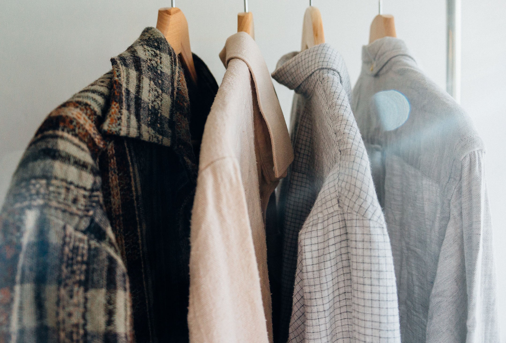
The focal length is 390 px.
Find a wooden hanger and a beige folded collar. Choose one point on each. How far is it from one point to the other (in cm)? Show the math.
Wooden hanger: pixel (177, 36), depth ≈ 49.6 cm
Beige folded collar: pixel (263, 95), depth ≈ 46.5 cm
Offset in the image plane ≈ 13.4 cm
Depth offset = 49.6 - 46.5 = 3.1 cm
Distance = sqrt(offset in the image plane^2 + depth offset^2) = sqrt(13.4^2 + 3.1^2) = 13.8 cm
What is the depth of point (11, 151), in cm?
57.2
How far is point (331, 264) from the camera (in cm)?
38.4
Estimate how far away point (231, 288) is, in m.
0.332
